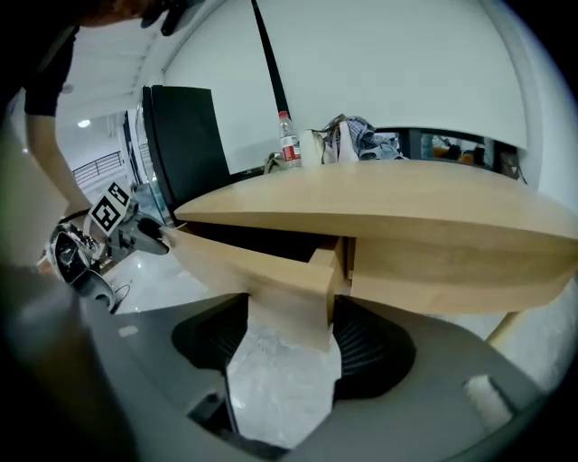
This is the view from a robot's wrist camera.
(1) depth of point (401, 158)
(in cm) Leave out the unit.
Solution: 48.4
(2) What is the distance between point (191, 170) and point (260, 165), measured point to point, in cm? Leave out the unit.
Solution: 60.3
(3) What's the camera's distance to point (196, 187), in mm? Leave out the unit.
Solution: 585
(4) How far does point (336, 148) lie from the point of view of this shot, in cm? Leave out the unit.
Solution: 57.1
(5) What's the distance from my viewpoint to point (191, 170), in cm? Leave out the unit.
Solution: 54.2
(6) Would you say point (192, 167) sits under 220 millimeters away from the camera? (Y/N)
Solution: N
